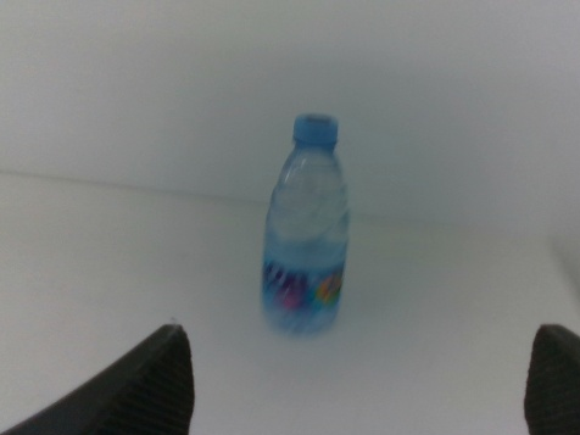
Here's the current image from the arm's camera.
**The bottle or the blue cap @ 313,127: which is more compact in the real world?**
blue cap

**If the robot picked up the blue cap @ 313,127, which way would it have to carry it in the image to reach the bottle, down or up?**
down

